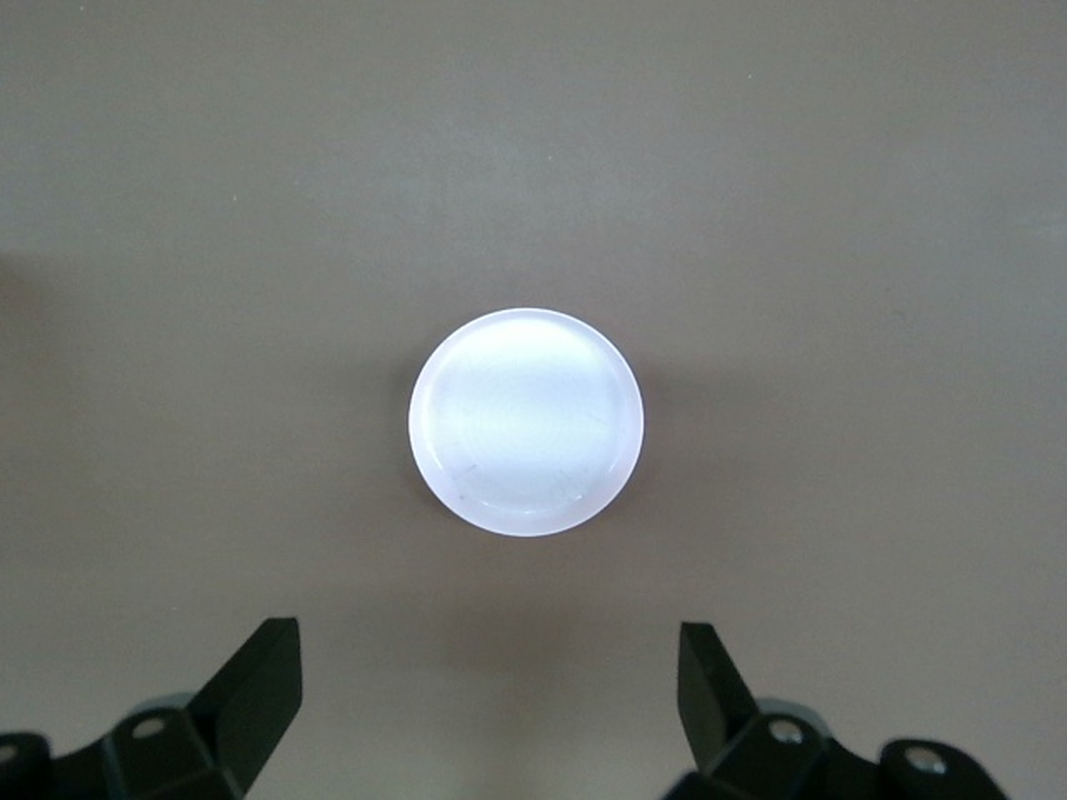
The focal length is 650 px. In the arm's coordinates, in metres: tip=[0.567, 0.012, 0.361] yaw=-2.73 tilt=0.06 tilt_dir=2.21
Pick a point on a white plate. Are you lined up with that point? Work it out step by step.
White plate: at (527, 417)
Where the gripper would land: (513, 399)
Offset right in the image ≈ 0.011 m
Offset up in the image ≈ -0.016 m
Image right, in the arm's axes = (cos(yaw), sin(yaw)) = (cos(-2.73), sin(-2.73)) = (-0.916, -0.400)
Image up, in the arm's axes = (-sin(yaw), cos(yaw)) = (0.400, -0.916)
Move = offset right × image right + offset up × image up = 0.011 × (-0.916, -0.400) + (-0.016) × (0.400, -0.916) = (-0.016, 0.010) m
Goal = tip + move = (0.567, 0.012) + (-0.016, 0.010) = (0.551, 0.022) m
Distance to move = √((-0.016)² + 0.010²) = 0.019 m
Lined up (within 0.02 m)? 0.019 < 0.02, so yes
